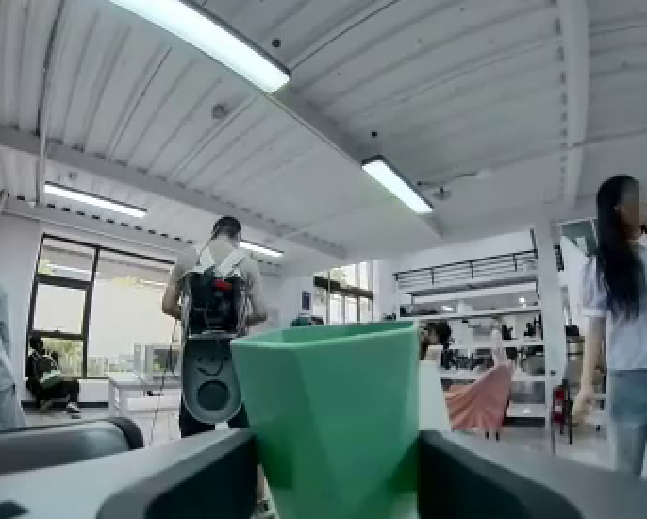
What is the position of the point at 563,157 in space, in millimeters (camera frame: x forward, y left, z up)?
(2473, -2570, 1177)

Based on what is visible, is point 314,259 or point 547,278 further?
point 314,259

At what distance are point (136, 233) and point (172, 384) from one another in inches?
143.77

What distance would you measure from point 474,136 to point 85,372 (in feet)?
20.426

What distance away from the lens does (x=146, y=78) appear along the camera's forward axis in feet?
5.993

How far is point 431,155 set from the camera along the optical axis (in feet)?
9.123

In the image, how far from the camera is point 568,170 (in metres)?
2.523

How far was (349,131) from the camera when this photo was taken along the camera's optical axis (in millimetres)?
2499

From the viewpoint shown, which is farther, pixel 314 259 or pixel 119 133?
pixel 314 259

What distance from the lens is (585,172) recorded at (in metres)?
2.618

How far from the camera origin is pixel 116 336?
4.173 metres

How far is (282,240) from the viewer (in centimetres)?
487.2

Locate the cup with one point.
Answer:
(329, 397)

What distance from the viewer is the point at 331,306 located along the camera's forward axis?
5.612m

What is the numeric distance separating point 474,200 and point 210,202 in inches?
138.86

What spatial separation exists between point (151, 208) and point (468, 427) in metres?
4.756

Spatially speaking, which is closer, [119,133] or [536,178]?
[119,133]

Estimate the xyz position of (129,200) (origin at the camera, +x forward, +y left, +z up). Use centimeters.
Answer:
(357.4, 272.0, 87.2)
